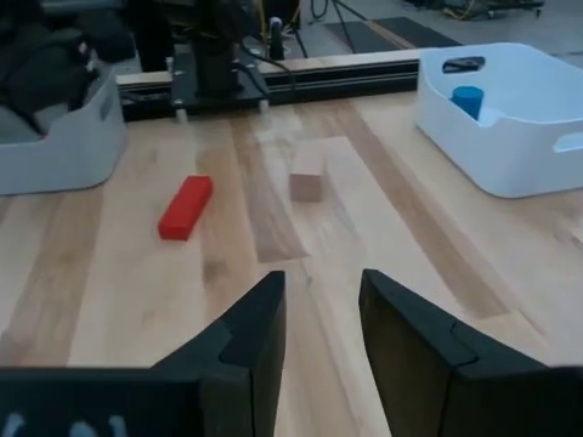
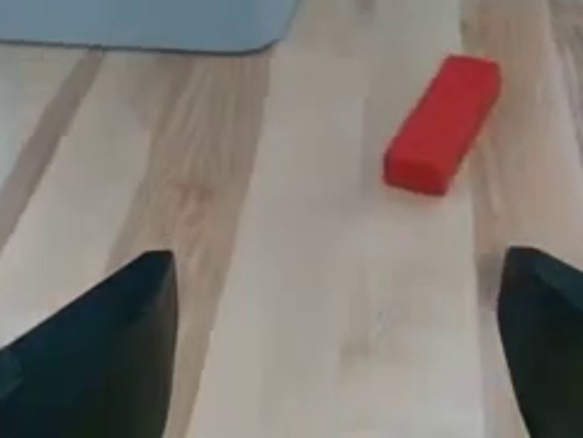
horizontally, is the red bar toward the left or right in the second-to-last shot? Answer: Left
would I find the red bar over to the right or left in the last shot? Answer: Right
